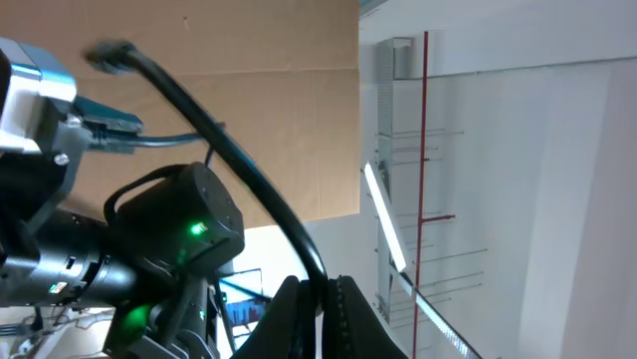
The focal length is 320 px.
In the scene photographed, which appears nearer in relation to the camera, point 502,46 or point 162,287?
point 162,287

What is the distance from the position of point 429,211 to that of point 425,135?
780 mm

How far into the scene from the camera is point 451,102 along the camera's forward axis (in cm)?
298.4

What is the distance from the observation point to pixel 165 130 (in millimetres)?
759

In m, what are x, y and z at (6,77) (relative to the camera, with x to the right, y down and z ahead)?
(-0.139, -0.045, 0.141)

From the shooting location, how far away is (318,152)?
0.866 meters

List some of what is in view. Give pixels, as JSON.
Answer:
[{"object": "black cable", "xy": [254, 184]}, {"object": "small plug", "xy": [114, 54]}]

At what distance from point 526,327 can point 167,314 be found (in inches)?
122.68

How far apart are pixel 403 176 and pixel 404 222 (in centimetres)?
48.7

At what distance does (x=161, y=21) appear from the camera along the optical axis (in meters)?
0.697

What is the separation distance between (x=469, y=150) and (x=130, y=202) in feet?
10.155

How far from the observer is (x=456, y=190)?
3.204 metres

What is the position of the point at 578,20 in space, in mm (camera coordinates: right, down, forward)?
(1278, -790, 1586)

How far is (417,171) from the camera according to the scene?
3.143m

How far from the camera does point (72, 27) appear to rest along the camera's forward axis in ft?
2.174

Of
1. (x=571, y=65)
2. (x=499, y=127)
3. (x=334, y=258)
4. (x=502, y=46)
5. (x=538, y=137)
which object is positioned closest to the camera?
(x=571, y=65)

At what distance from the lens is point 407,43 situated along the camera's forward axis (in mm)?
2977

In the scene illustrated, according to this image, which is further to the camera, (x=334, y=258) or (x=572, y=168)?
(x=334, y=258)
